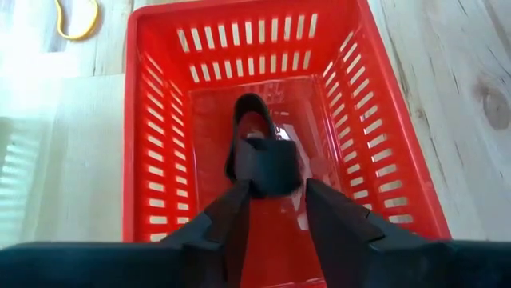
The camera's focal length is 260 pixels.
What's the depth of the red basket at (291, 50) in this frame?
=> 15.5 cm
Lining up with the red basket — what's the left/right and up/down move for the gripper?
=> right by 1.0 cm, up by 5.6 cm
